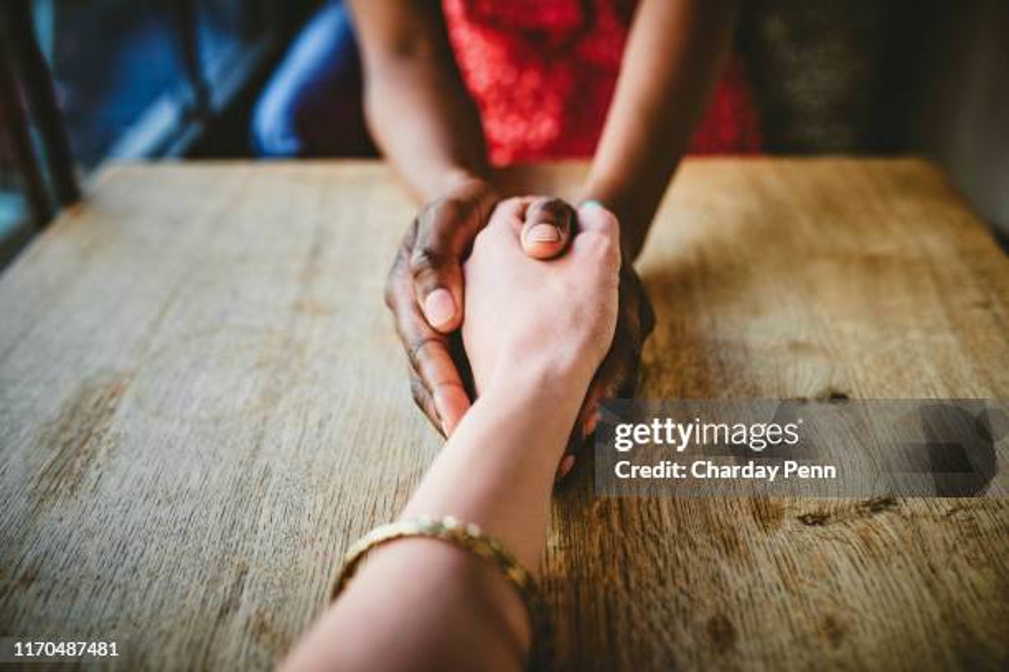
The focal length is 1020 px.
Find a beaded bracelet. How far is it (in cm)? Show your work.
Position in the image: (473, 547)
Edges: (375, 529), (544, 605)
Apparent size = √((544 − 375)² + (605 − 529)²) = 185 px
Physical size ≈ 6.5 cm
Depth = focal length × physical size ÷ apparent size = 1020 × 6.5 ÷ 185 = 35.8 cm
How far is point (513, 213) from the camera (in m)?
0.51
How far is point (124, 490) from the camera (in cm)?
42.2
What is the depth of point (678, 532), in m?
0.40
